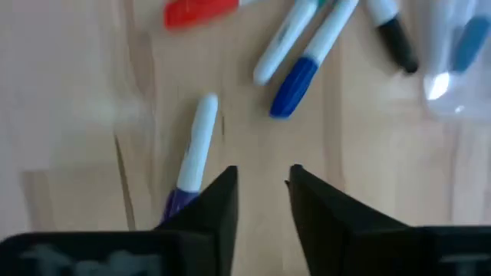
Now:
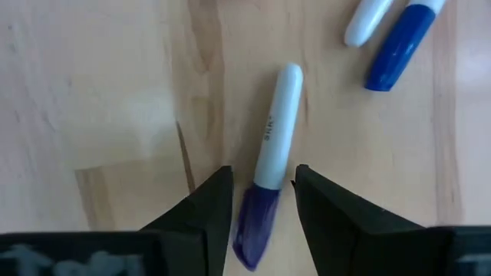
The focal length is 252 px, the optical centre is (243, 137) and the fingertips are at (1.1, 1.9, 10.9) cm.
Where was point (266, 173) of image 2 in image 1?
[187, 179]
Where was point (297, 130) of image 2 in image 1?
[214, 145]
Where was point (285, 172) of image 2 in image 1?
[201, 179]
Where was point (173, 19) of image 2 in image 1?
[116, 50]
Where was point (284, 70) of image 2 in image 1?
[204, 98]
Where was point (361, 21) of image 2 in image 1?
[264, 68]
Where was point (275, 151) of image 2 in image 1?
[195, 162]
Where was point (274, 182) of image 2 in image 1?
[193, 186]
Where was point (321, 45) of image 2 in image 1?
[236, 81]
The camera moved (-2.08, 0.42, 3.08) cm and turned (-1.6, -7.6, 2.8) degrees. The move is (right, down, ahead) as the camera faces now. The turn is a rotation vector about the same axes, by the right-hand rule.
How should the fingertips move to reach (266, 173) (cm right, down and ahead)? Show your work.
In image 1: (187, 179)
Lens distortion: small
Without the rotation = (187, 179) rotated by (1.6, 7.6, -2.8) degrees = (223, 173)
Parallax in x = 223 - 266 = -43 px
Pixels from centre = 223 - 243 = -20 px
Depth = (focal length * move right - pixels from centre * move ahead) / parallax = (252 * (-2.08) - (-20) * 3.08) / (-43) = (-524.16 - (-61.6)) / (-43) = -462.56 / (-43) = 10.8 cm
Right of the camera = (x - centre x) * depth / focal length = (266 - 243) * 10.8 / 252 = 1.0 cm
Down from the camera = (y - centre y) * depth / focal length = (173 - 137) * 10.8 / 252 = 1.5 cm
From the fingertips = (right, down, depth) - fingertips = (1.0, 1.5, 10.8) - (1.1, 1.9, 10.9) = (-0.1, -0.4, -0.1) cm
If I closed now, would that point be between the fingertips? yes
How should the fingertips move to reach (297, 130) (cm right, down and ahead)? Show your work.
In image 1: (214, 145)
Lens distortion: small
Without the rotation = (214, 145) rotated by (1.6, 7.6, -2.8) degrees = (248, 139)
Parallax in x = 248 - 297 = -49 px
Pixels from centre = 248 - 243 = 5 px
Depth = (focal length * move right - pixels from centre * move ahead) / parallax = (252 * (-2.08) - 5 * 3.08) / (-49) = (-524.16 - 15.4) / (-49) = -539.56 / (-49) = 11.0 cm
Right of the camera = (x - centre x) * depth / focal length = (297 - 243) * 11.0 / 252 = 2.4 cm
Down from the camera = (y - centre y) * depth / focal length = (130 - 137) * 11.0 / 252 = -0.3 cm
From the fingertips = (right, down, depth) - fingertips = (2.4, -0.3, 11.0) - (1.1, 1.9, 10.9) = (1.3, -2.2, 0.1) cm
If I closed now, would that point be between the fingertips? no
